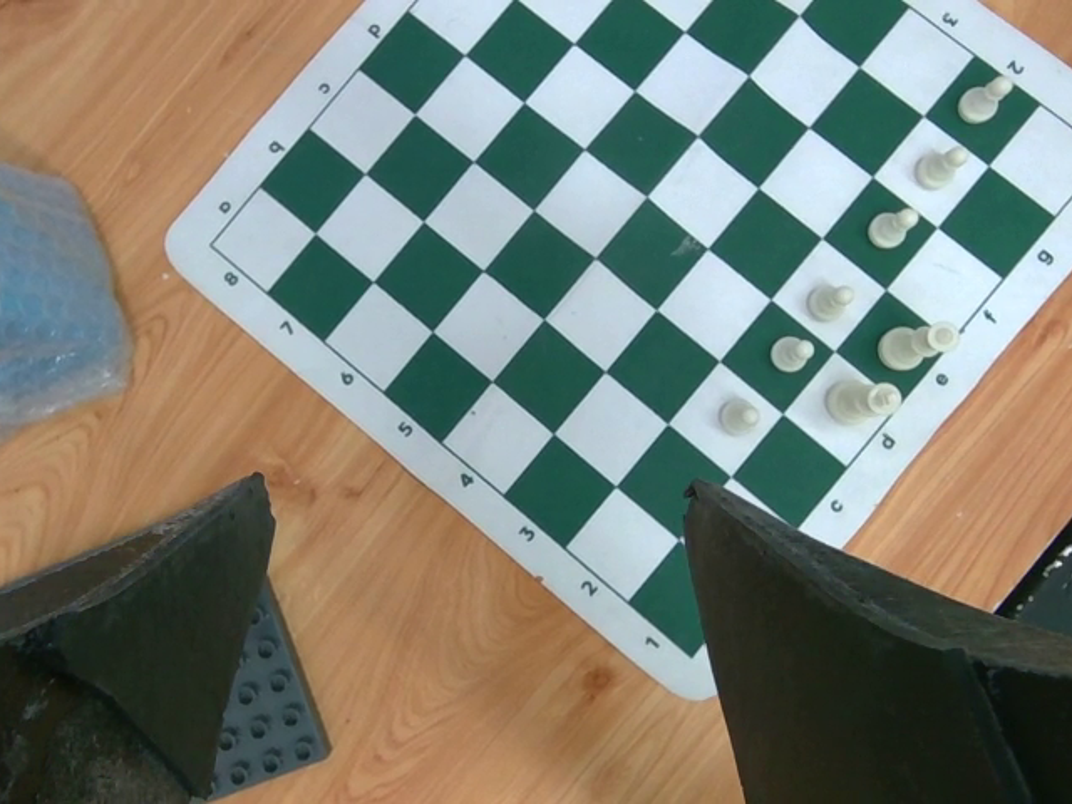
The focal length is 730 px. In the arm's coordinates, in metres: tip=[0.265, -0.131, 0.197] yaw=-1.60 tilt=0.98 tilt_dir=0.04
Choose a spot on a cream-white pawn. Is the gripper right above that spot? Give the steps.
Cream-white pawn: at (907, 344)
Spot straight below the gripper: (517, 481)
Offset right in the picture: about 0.168 m
Offset up in the picture: about 0.061 m
Picture right, in the arm's axes = (cos(yaw), sin(yaw)) = (cos(-1.60), sin(-1.60)) = (-0.029, -1.000)
Picture up, in the arm's axes = (-sin(yaw), cos(yaw)) = (1.000, -0.029)
Move = offset right * picture right + offset up * picture up = 0.168 * (-0.029, -1.000) + 0.061 * (1.000, -0.029) = (0.056, -0.170) m
New position = tip + move = (0.265, -0.131) + (0.056, -0.170) = (0.321, -0.301) m
Length of the move = sqrt(0.056^2 + (-0.170)^2) = 0.179 m
Lined up (within 0.02 m)? 0.179 >= 0.02, so no
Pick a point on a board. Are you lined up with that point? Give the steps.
Board: at (521, 225)
Spot straight below the gripper: (517, 481)
Offset right in the picture: about 0.001 m
Offset up in the picture: about 0.119 m
Picture right, in the arm's axes = (cos(yaw), sin(yaw)) = (cos(-1.60), sin(-1.60)) = (-0.029, -1.000)
Picture up, in the arm's axes = (-sin(yaw), cos(yaw)) = (1.000, -0.029)
Move = offset right * picture right + offset up * picture up = 0.001 * (-0.029, -1.000) + 0.119 * (1.000, -0.029) = (0.119, -0.004) m
New position = tip + move = (0.265, -0.131) + (0.119, -0.004) = (0.384, -0.135) m
Length of the move = sqrt(0.119^2 + (-0.004)^2) = 0.119 m
Lined up (within 0.02 m)? 0.119 >= 0.02, so no
